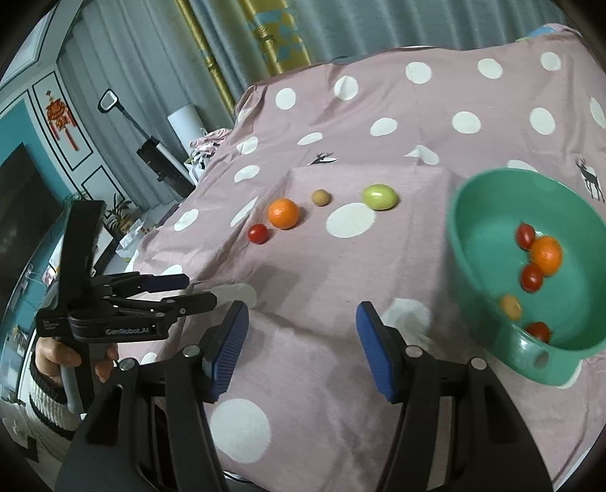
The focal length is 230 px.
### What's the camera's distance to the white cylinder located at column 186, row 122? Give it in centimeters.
100 centimeters

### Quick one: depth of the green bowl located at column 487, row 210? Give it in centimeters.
20 centimeters

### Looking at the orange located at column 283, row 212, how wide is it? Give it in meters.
0.05 meters

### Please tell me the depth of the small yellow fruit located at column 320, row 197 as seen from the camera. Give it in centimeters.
35 centimeters

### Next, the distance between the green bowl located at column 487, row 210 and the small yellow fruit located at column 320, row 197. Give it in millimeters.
237 millimeters

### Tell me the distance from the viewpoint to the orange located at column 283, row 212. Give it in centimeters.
33 centimeters

